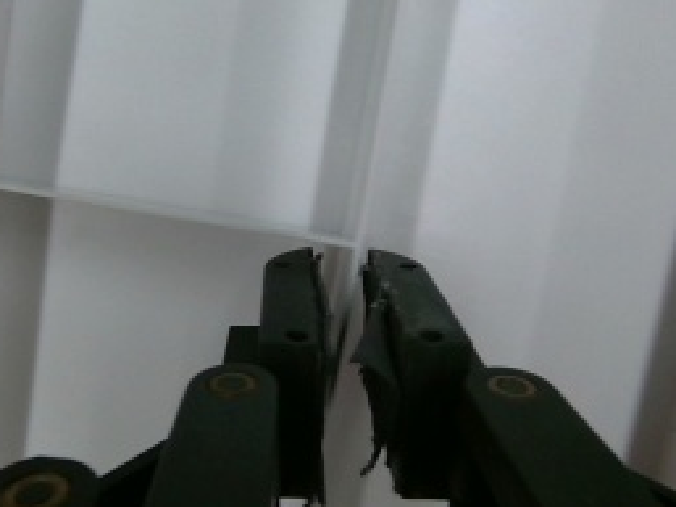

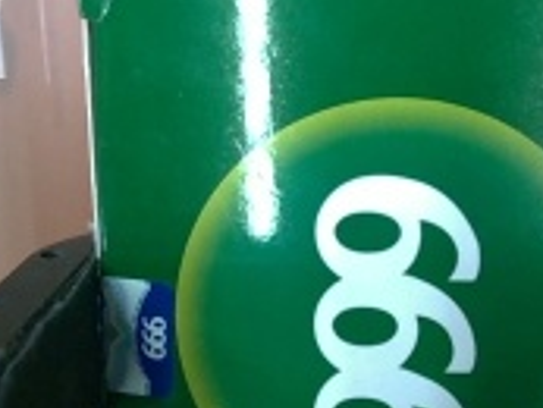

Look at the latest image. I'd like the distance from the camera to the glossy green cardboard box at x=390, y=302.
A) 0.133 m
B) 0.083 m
B)
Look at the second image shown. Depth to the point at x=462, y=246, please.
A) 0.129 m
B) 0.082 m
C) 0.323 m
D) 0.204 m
B)
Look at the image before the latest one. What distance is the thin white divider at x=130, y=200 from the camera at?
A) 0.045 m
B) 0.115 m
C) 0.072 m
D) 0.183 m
B)
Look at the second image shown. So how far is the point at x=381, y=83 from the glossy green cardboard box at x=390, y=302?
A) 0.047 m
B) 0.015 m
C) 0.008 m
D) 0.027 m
D)
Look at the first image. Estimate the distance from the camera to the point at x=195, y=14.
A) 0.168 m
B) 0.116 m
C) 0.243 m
B)
